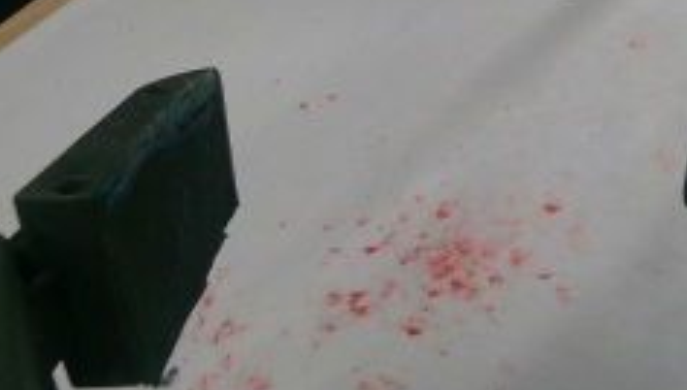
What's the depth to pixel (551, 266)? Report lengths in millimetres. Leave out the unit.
166

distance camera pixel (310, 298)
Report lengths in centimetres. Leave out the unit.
19.7

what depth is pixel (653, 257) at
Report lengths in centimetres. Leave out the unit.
15.4

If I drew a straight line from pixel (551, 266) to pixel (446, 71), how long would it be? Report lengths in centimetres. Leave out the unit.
9.0

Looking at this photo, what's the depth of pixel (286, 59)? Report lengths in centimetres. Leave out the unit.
27.3

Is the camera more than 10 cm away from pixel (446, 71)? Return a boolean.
True

